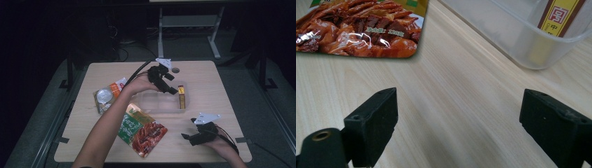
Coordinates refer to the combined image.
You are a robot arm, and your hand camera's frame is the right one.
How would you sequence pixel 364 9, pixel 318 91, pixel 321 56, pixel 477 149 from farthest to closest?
1. pixel 364 9
2. pixel 321 56
3. pixel 318 91
4. pixel 477 149

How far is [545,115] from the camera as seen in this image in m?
0.070

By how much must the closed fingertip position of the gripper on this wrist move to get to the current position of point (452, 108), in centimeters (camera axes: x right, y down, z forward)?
(-0.1, 1.5, 2.6)

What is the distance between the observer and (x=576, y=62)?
0.546 feet

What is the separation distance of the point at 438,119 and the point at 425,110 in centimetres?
1.5

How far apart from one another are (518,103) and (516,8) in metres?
0.150

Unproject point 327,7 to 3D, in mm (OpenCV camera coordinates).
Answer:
(-150, -99, 195)

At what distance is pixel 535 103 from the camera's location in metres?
0.073

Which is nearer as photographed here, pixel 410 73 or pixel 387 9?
pixel 410 73

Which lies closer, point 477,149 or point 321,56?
point 477,149

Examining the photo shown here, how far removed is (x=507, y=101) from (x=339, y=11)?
0.740 ft

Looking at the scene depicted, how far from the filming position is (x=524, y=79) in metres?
0.154

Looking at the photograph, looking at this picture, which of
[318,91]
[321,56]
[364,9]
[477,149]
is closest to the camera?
[477,149]

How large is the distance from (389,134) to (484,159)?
7.7cm

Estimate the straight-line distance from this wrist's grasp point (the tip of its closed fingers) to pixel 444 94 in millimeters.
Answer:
34

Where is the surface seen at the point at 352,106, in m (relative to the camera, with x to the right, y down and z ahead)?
(-0.084, 0.020, 0.139)

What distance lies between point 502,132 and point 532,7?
19.0cm

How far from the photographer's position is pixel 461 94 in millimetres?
145

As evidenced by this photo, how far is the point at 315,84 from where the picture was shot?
0.151 metres

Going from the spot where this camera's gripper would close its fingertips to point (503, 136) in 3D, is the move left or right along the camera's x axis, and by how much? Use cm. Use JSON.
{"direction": "right", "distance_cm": 4.0}

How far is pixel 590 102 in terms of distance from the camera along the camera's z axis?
0.465 ft

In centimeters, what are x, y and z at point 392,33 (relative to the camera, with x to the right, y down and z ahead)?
(-6.0, -5.9, 17.5)

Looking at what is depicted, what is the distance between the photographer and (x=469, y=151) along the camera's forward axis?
120 mm

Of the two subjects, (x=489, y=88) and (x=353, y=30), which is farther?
(x=353, y=30)

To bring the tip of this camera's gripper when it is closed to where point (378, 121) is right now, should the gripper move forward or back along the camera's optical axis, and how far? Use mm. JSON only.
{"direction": "back", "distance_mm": 42}

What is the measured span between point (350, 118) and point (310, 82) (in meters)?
0.133

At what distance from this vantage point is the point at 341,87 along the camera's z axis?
149 mm
